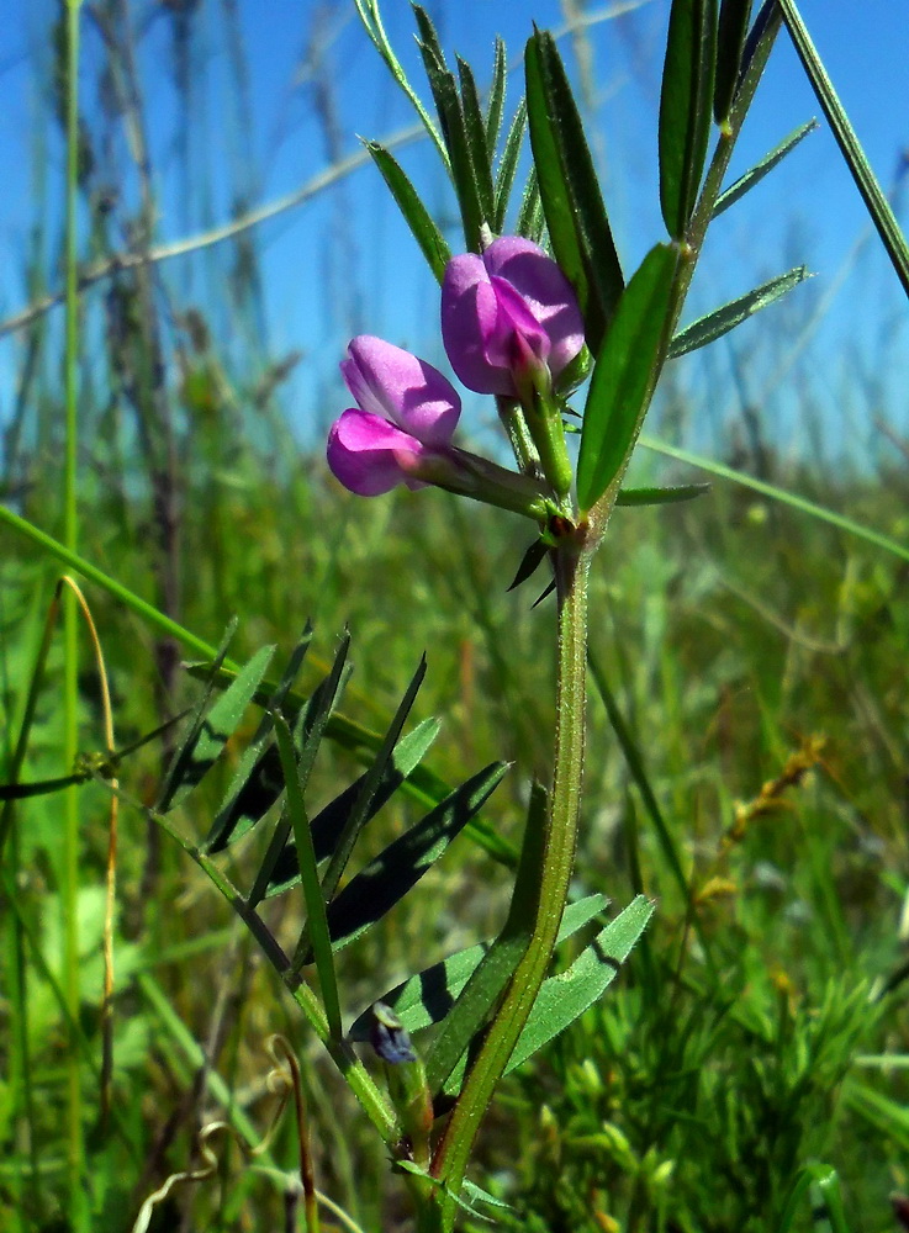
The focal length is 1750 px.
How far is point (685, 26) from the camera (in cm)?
12.3
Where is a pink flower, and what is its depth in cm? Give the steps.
Position in the image: (508, 317)
Endpoints: (503, 236), (512, 397)
Span in pixels = √((512 − 503)² + (397 − 236)²) = 161 px
Physical span ≈ 1.2 cm
Distance from the camera = focal length × physical span ÷ span in pixels = 1750 × 1.2 ÷ 161 = 13.0 cm
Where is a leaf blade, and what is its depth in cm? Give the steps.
Position in the image: (624, 375)
Endpoints: (585, 508), (664, 244)
Span in pixels = √((664 − 585)² + (508 − 244)²) = 276 px
Physical span ≈ 2.0 cm
Distance from the camera = focal length × physical span ÷ span in pixels = 1750 × 2.0 ÷ 276 = 12.7 cm
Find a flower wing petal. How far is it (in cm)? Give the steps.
Position in the image: (401, 389)
Endpoints: (348, 349), (454, 429)
Span in pixels = √((454 − 348)² + (429 − 349)²) = 133 px
Physical span ≈ 1.1 cm
Distance from the camera = focal length × physical span ÷ span in pixels = 1750 × 1.1 ÷ 133 = 14.5 cm
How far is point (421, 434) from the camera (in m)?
0.139
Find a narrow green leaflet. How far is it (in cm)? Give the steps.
Position in the image: (571, 189)
Endpoints: (534, 33), (598, 349)
Span in pixels = √((598 − 534)² + (349 − 33)²) = 322 px
Physical span ≈ 2.4 cm
Distance from the camera = focal length × physical span ÷ span in pixels = 1750 × 2.4 ÷ 322 = 13.0 cm
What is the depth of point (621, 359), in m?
0.126
